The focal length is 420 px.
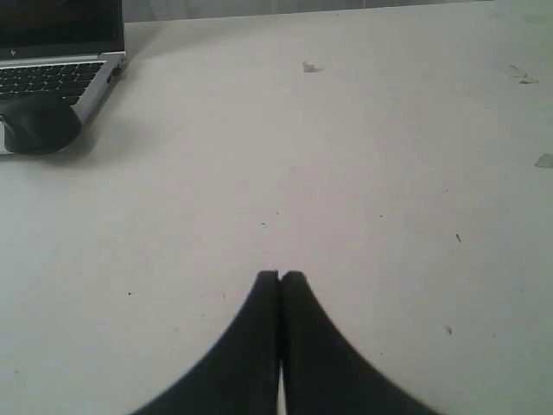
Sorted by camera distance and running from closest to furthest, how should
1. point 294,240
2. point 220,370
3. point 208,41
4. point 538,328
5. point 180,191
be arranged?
point 220,370 → point 538,328 → point 294,240 → point 180,191 → point 208,41

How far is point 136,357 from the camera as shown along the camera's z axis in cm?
24.3

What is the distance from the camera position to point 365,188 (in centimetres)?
34.7

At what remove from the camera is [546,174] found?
34.9 centimetres

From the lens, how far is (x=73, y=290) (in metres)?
0.282

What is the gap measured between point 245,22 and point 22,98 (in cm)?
39.8

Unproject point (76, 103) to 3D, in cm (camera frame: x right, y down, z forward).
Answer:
(-20.0, -8.6, 43.2)

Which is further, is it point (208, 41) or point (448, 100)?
point (208, 41)

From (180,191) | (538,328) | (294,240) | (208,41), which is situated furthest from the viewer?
(208,41)

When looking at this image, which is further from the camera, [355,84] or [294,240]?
[355,84]

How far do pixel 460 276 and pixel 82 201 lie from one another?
0.292 metres

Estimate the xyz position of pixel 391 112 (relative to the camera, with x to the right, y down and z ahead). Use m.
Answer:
(0.120, -0.077, 0.436)

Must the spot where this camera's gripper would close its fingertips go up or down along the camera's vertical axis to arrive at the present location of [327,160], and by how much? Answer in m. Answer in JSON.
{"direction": "up", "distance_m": 0.057}

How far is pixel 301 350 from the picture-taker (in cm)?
7.8

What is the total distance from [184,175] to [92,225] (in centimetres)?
8.5

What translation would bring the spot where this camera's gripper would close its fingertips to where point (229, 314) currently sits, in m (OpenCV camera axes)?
(-0.029, 0.045, 0.141)

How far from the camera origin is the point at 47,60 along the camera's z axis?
1.726 feet

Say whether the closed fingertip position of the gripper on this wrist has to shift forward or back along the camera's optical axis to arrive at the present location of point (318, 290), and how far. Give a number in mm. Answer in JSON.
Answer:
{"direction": "forward", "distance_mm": 151}

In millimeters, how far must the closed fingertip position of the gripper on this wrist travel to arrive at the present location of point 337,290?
158

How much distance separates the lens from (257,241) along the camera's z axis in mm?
306

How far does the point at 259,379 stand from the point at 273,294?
0.032m

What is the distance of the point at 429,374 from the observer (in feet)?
0.740

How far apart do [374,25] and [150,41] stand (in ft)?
1.083

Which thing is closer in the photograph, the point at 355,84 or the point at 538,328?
the point at 538,328

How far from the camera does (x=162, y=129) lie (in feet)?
1.427

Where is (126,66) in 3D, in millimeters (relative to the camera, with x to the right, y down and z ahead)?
(-194, -160, 562)

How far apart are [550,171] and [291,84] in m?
0.275
